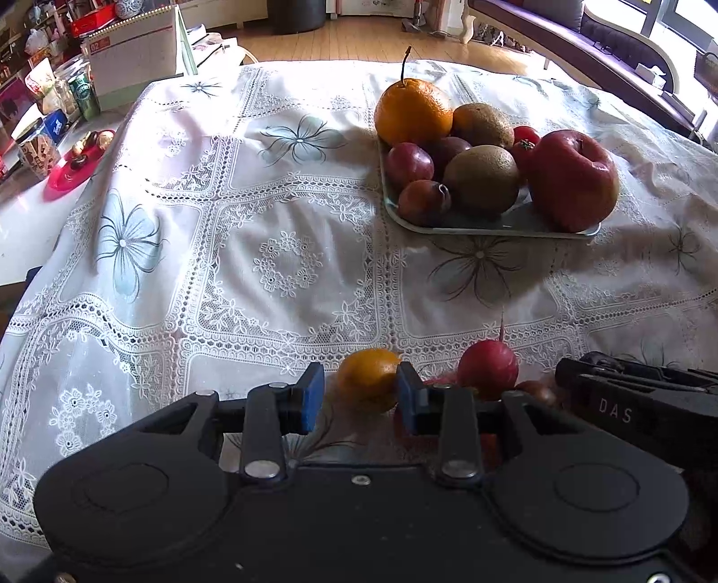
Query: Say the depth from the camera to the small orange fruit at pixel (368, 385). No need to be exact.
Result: ~17 cm.
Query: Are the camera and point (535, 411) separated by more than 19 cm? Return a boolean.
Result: False
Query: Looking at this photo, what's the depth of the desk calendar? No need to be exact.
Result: ~46 cm.
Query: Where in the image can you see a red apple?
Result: (574, 179)
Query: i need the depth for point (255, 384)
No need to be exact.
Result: ~18 cm.
